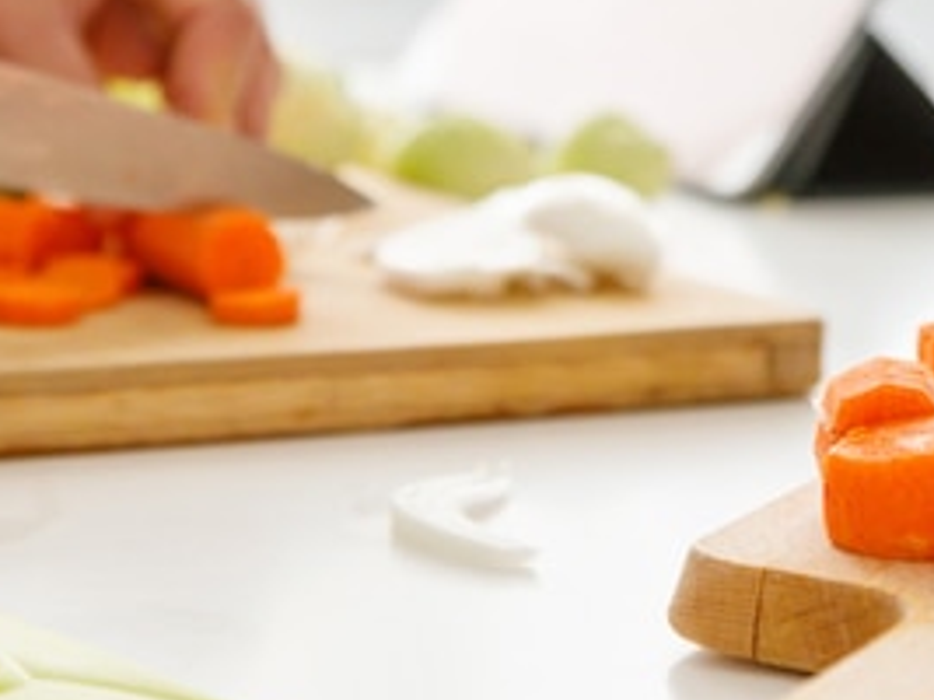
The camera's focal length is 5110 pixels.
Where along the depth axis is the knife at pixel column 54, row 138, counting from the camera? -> 1.45m
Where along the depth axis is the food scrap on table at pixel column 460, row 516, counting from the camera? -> 1.27m
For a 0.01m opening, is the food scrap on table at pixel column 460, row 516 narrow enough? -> no
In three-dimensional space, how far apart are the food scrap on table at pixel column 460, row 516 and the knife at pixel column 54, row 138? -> 0.24m
